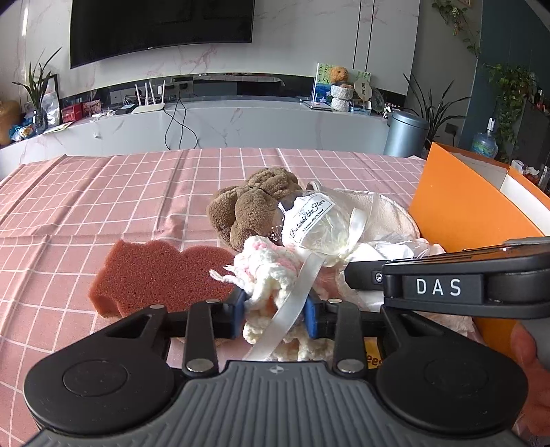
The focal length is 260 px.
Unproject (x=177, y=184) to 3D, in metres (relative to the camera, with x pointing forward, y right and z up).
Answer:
(0.355, -0.147, 0.066)

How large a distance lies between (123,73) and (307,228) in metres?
1.759

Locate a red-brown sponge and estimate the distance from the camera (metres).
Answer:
[154, 275], 0.172 metres

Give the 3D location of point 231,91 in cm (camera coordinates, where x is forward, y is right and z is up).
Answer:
(145.0, -28.5, 87.8)

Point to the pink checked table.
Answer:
[102, 192]

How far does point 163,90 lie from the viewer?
1.305m

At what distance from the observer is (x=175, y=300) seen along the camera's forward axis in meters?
0.158

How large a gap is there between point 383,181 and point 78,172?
0.577 m

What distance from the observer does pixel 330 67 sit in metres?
1.388

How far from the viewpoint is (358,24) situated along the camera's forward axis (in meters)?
1.223

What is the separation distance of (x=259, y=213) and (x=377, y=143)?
1575 millimetres

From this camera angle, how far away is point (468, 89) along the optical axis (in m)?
1.538

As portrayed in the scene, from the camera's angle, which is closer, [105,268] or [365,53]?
[105,268]

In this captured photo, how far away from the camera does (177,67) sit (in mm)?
1279

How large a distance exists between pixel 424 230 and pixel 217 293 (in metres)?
0.260

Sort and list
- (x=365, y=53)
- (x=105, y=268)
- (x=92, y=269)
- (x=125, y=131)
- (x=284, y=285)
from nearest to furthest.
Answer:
(x=284, y=285) → (x=105, y=268) → (x=92, y=269) → (x=125, y=131) → (x=365, y=53)

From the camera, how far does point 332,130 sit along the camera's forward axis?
1449 millimetres

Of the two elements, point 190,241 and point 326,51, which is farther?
point 326,51

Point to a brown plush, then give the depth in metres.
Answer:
[254,203], 0.222 metres

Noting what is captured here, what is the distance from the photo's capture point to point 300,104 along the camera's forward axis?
147.3 cm
